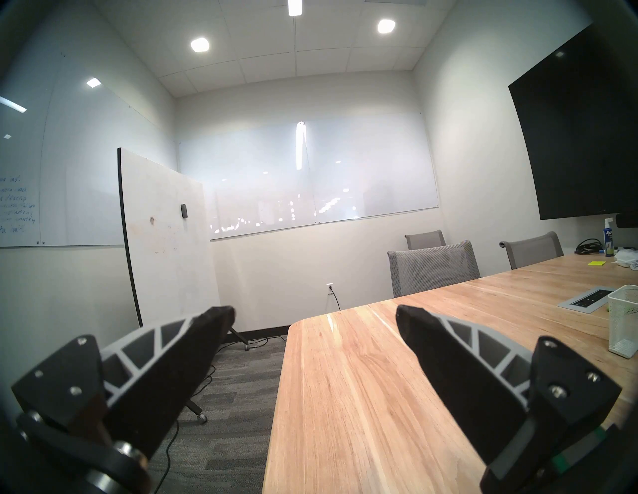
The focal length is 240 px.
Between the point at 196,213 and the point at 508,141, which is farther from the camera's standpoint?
the point at 196,213

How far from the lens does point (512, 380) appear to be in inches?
2.39

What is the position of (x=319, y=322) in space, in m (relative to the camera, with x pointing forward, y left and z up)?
(0.854, -0.008, -0.275)

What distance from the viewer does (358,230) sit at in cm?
276.2

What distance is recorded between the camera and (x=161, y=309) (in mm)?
1566

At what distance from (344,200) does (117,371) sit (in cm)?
277.9

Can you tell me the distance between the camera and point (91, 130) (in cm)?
132.1

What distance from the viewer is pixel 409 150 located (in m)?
2.802

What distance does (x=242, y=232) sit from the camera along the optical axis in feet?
8.876

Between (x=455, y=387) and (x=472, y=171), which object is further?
(x=472, y=171)

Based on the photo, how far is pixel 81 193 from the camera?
124.8cm

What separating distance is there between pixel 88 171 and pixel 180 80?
1.734 m

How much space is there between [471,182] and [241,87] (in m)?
2.772

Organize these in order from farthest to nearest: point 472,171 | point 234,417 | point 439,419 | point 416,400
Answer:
point 472,171 > point 234,417 > point 416,400 > point 439,419

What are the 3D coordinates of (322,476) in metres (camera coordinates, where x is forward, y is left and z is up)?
(0.255, -0.006, -0.287)

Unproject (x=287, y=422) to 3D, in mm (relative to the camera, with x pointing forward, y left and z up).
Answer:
(372, 50, -294)

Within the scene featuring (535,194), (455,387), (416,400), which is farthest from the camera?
(535,194)

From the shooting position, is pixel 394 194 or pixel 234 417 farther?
pixel 394 194

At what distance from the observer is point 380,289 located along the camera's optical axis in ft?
9.064

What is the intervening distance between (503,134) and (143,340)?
2397 mm

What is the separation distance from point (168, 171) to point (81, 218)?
793 millimetres

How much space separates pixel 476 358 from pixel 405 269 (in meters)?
1.271

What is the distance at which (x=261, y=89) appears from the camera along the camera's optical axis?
2.726m
